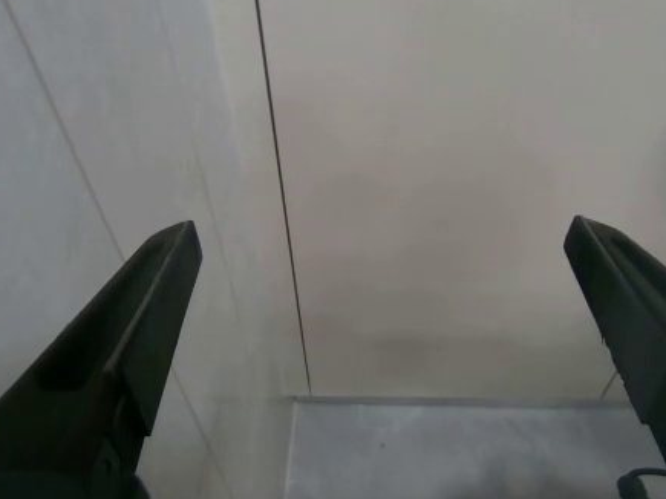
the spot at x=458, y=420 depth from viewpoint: 75 cm.
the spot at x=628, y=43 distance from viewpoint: 37 cm.
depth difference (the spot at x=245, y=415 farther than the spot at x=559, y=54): 14 cm.
